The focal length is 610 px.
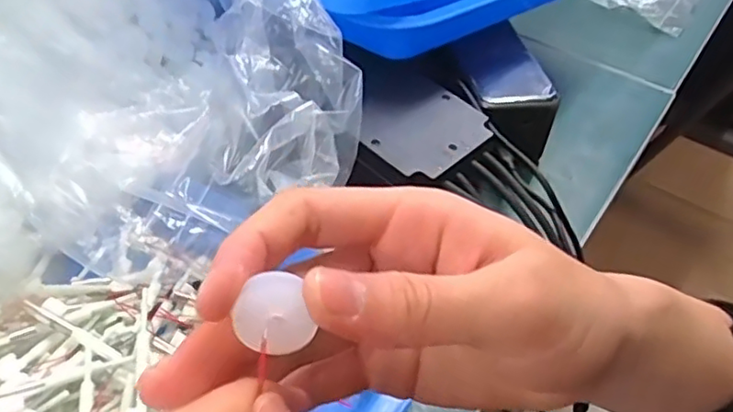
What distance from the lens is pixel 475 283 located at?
15.7 cm

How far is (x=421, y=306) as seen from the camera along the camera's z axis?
15.0 centimetres

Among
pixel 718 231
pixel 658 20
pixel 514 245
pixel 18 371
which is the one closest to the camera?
pixel 514 245

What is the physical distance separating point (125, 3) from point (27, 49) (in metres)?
0.072

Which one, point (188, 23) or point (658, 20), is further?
point (658, 20)

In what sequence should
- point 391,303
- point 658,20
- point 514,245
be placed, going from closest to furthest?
point 391,303, point 514,245, point 658,20

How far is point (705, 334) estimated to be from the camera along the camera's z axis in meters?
0.217

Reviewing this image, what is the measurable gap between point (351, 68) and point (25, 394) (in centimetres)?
20.6

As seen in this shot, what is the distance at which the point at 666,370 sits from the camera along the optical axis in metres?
0.199

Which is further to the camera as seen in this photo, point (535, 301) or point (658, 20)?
point (658, 20)

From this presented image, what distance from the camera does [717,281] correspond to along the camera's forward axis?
144.2cm

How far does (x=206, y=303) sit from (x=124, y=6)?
13.07 inches

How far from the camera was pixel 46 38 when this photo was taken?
0.378 meters

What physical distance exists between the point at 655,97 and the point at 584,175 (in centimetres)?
12.0

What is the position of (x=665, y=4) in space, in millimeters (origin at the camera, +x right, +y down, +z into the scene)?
(272, -184, 557)

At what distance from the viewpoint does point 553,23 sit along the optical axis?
0.523 m

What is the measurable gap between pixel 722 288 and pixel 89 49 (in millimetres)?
1499

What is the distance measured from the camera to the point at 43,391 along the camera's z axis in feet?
0.726

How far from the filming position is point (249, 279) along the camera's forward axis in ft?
0.475

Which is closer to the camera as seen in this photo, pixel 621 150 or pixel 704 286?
pixel 621 150

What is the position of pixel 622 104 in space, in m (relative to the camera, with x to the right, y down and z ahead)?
(0.196, -0.078, 0.467)

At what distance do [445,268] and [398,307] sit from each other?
3.1 cm

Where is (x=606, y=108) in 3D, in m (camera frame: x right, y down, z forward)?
(0.182, -0.074, 0.464)
